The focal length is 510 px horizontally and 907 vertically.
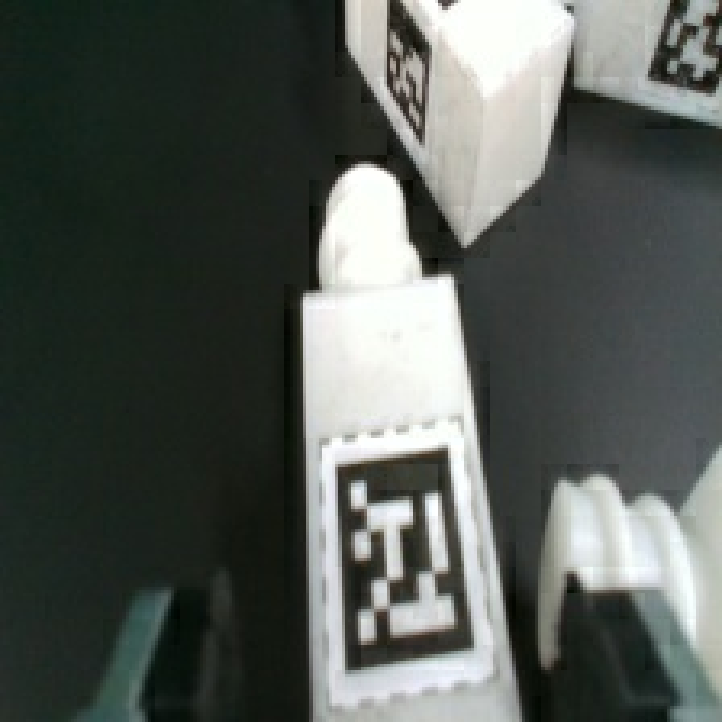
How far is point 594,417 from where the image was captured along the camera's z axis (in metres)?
0.12

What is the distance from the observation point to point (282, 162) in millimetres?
152

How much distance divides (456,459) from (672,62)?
0.382 ft

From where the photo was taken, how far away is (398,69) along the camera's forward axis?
0.480 ft

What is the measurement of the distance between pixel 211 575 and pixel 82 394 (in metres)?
0.04

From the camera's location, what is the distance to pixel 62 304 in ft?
0.44

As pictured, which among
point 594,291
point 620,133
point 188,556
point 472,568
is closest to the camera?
point 472,568

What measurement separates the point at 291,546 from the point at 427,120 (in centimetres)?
7.4

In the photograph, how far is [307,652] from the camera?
0.342 feet

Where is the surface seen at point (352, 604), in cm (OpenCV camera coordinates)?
(-0.2, 2.2, 7.9)

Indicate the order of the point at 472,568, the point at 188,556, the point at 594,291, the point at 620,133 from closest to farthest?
the point at 472,568, the point at 188,556, the point at 594,291, the point at 620,133

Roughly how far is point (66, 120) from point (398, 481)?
0.13m

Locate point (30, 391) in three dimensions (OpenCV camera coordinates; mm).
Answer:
(-82, 5, 125)

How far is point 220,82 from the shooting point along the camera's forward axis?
0.17 meters

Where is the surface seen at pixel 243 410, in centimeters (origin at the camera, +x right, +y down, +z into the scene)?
(-3.0, 0.8, 12.3)

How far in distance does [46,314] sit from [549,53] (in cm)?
13.3

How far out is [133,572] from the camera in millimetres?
110

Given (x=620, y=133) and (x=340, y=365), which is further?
(x=620, y=133)

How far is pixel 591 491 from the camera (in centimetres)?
9.5

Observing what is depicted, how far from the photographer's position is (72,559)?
111 mm

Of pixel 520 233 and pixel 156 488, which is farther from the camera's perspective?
pixel 520 233

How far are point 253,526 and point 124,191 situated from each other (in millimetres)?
74

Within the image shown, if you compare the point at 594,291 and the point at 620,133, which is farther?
the point at 620,133
